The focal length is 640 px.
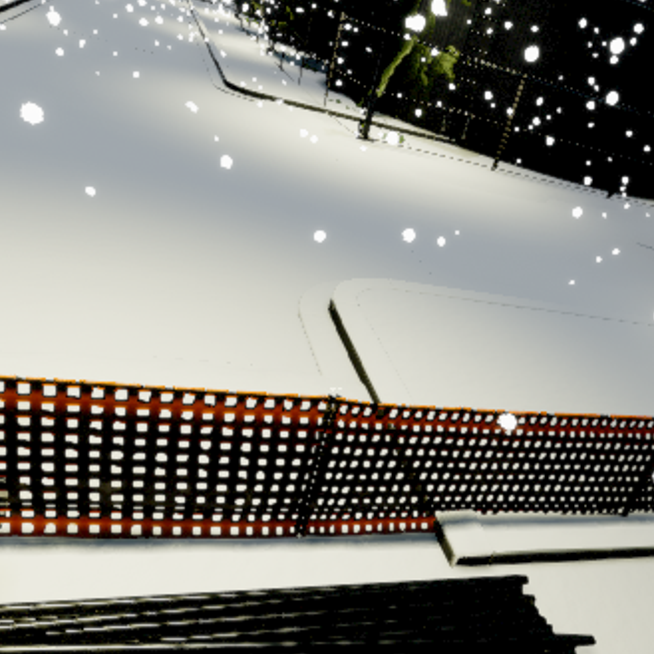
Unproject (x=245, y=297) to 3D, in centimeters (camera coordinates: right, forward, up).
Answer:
(-100, 844, 35)

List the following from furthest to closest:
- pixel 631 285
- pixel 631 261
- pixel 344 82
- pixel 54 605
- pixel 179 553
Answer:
pixel 344 82 > pixel 631 261 > pixel 631 285 > pixel 179 553 > pixel 54 605

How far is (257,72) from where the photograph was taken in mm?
27418

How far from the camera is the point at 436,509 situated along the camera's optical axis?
16.0 feet

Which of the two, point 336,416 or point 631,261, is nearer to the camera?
point 336,416

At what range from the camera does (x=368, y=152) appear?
19.3 metres

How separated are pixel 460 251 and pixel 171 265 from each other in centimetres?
609

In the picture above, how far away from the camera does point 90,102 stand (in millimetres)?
16249

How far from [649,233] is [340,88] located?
15094mm

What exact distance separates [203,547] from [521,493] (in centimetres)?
249

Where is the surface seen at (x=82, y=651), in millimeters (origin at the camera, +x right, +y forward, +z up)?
(-1253, 3333, -1695)

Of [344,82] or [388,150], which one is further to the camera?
[344,82]

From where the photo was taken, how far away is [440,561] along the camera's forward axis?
15.2 feet

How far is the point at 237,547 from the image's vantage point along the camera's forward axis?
4.41m

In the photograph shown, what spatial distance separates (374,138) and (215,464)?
1885 cm

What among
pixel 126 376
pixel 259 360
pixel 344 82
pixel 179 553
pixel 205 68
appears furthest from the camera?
pixel 344 82

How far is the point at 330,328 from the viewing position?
314 inches

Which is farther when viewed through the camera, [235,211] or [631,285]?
[631,285]

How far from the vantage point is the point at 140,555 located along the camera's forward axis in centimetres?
420

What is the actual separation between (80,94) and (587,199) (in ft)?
51.6

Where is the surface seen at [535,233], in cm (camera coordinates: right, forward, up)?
(526, 1563, 229)

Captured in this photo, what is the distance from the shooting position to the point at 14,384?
12.1 ft

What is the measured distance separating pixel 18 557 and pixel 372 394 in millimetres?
3530
